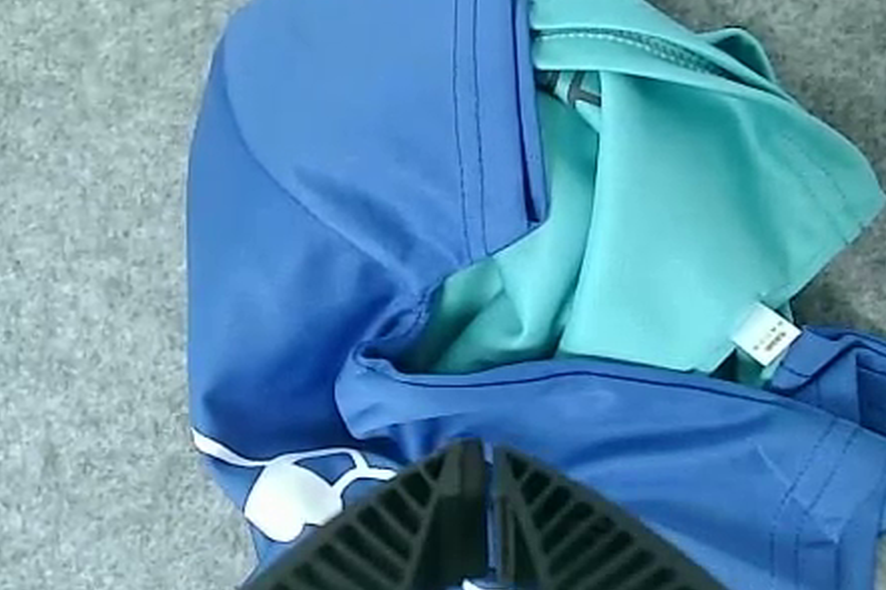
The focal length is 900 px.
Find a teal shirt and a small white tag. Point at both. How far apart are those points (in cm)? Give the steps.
Teal shirt: at (704, 197), depth ≈ 24.4 cm
Small white tag: at (766, 334), depth ≈ 25.0 cm
Gap across the image ≈ 4.1 cm
Depth gap = 25.0 - 24.4 = 0.6 cm
Total distance = sqrt(gap across the image^2 + depth gap^2) = sqrt(4.1^2 + 0.6^2) = 4.1 cm
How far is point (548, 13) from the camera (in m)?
0.246
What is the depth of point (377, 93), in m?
0.240
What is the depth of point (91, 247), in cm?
34.0
